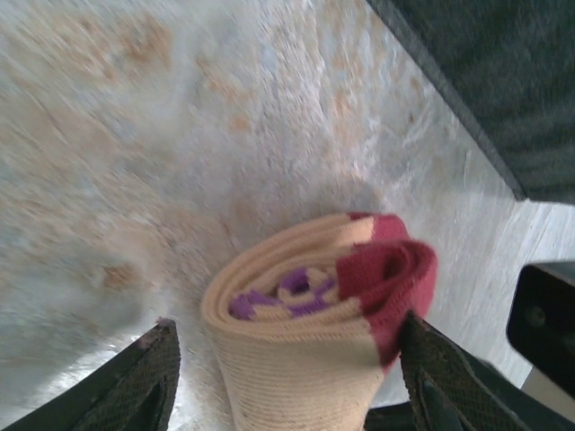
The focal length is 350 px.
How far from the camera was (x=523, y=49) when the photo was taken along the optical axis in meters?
0.143

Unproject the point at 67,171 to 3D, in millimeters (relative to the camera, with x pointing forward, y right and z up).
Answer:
(85, -53, 11)

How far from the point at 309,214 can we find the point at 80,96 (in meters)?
0.088

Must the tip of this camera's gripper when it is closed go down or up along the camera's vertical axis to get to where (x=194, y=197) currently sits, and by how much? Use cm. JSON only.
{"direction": "up", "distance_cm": 3.9}

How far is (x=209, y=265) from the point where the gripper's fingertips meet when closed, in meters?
0.038

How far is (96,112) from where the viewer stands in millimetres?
87

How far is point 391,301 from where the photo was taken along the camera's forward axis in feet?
0.307

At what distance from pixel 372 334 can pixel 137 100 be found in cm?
8.6

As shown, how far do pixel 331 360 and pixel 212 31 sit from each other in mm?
98

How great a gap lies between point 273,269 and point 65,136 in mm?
72

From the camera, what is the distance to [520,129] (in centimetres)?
20.6

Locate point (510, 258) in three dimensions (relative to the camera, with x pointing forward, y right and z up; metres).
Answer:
(0.338, 0.218, -0.040)

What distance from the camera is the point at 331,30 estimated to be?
13.3 cm

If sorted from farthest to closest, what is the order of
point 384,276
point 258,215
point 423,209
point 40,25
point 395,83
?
point 423,209 > point 395,83 > point 258,215 > point 384,276 > point 40,25

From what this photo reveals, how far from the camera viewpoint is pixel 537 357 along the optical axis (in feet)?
0.473

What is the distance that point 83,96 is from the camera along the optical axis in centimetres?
8.4

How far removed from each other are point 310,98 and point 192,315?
0.088 metres

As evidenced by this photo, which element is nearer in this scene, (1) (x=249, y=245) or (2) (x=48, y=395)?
(2) (x=48, y=395)

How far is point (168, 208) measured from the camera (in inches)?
4.07

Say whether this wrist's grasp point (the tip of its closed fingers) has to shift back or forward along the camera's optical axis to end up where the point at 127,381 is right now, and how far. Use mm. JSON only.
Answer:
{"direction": "back", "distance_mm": 29}

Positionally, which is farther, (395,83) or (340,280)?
(395,83)

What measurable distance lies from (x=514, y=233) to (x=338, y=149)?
0.272 metres

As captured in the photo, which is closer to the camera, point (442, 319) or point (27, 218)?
point (27, 218)

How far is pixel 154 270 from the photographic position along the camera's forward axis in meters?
0.104

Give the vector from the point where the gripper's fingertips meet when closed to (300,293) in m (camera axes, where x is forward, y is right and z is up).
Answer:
(0.017, 0.003, 0.009)

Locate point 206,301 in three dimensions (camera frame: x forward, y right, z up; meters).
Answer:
(0.112, -0.025, -0.027)

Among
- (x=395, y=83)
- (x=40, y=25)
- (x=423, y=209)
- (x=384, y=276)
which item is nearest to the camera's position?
(x=40, y=25)
